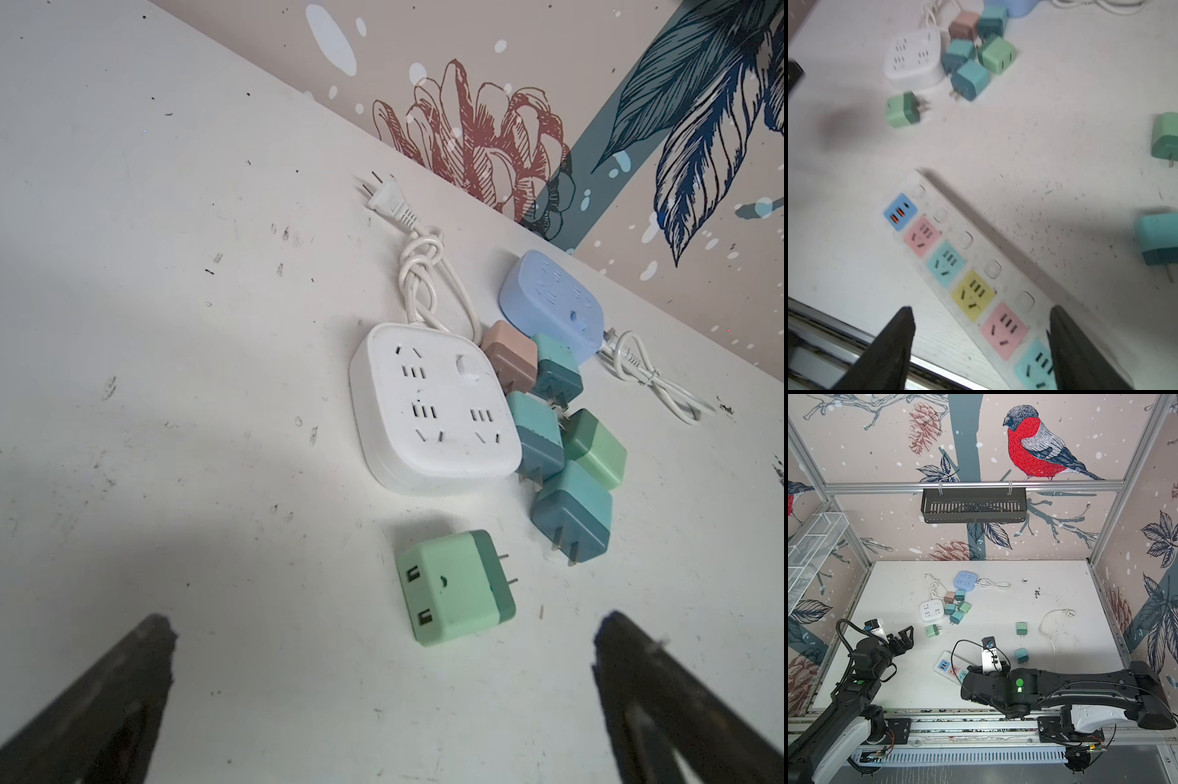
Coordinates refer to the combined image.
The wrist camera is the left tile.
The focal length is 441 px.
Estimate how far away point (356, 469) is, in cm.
24.1
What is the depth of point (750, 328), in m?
0.663
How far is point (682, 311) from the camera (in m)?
0.650
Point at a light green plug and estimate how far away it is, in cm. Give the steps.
Position in the image: (457, 587)
Endpoints: (406, 600), (502, 572)
Size in pixels = √((502 − 406)² + (600 − 572)²) = 100 px
Physical size ≈ 4.9 cm
Depth = focal length × physical size / size in pixels = 441 × 4.9 / 100 = 21.6 cm
